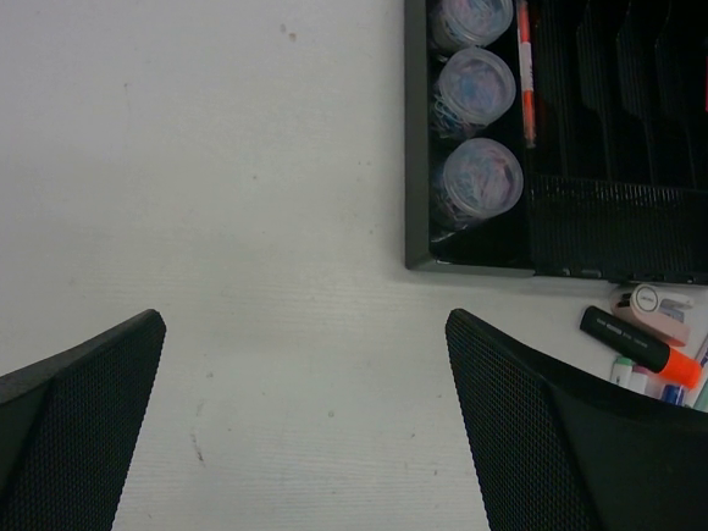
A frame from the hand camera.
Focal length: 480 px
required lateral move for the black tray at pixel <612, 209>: right
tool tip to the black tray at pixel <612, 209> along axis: 22.5 centimetres
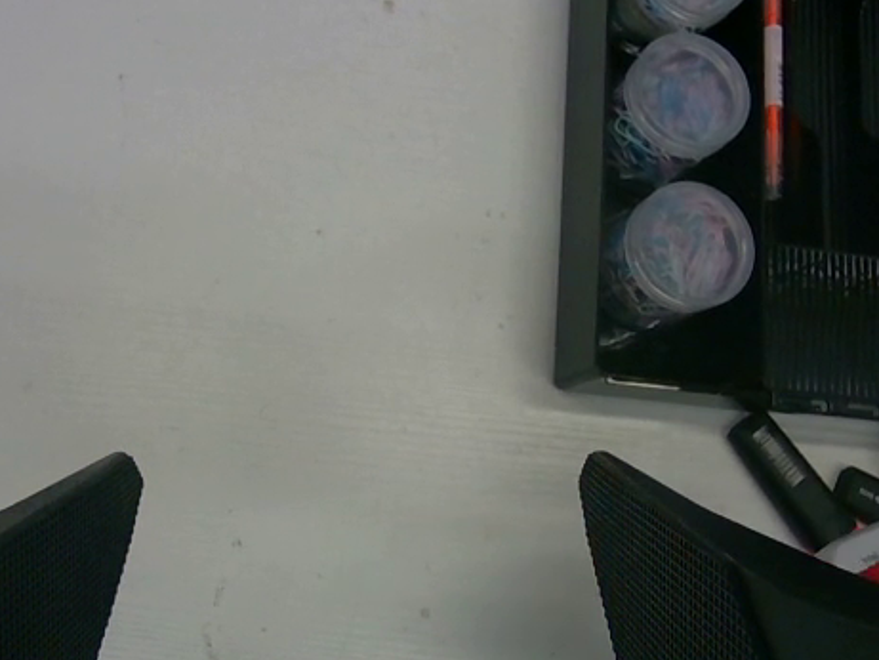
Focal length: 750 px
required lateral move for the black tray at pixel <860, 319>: right
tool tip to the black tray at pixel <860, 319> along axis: 20.1 centimetres
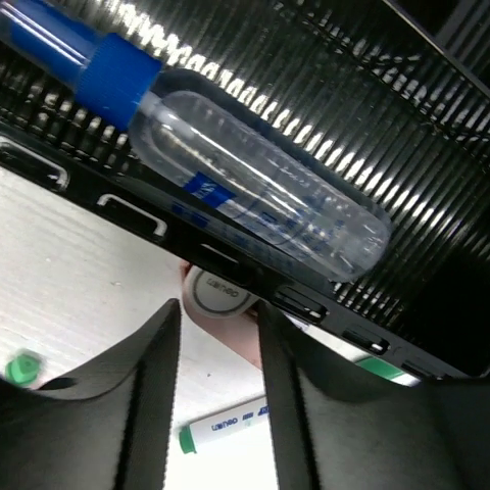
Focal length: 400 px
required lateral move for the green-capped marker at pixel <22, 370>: left
